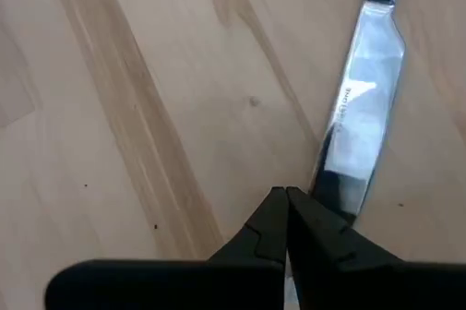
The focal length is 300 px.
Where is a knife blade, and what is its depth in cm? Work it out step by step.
Pixel: (356, 116)
Endpoints: (339, 92), (391, 107)
Apparent size = sqrt((391 - 339)**2 + (107 - 92)**2) = 54 px
Physical size ~ 1.9 cm
Distance from the camera = focal length * physical size / apparent size = 300 * 1.9 / 54 = 10.6 cm
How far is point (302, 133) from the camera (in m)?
0.105
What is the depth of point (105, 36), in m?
0.117
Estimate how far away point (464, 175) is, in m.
0.100
